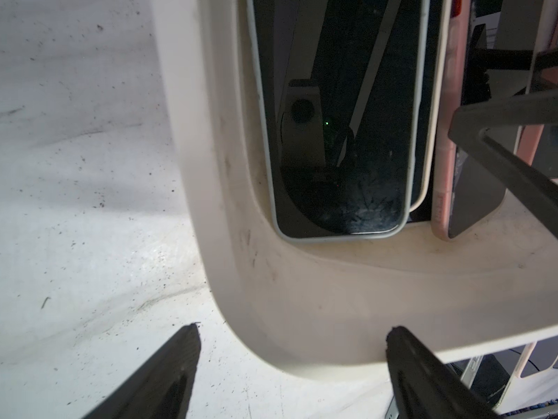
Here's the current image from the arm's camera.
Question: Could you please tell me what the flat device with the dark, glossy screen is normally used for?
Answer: Making calls and using apps

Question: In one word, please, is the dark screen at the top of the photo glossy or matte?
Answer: Glossy

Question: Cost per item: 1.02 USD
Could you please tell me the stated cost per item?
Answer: The stated cost per item is 1.02 USD.

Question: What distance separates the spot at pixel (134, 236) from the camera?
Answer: 0.137 m

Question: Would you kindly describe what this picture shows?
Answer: Several phone-like devices sit in a pale, round-cornered bin on a scuffed white surface, with dark gripper fingers at the bottom edge.

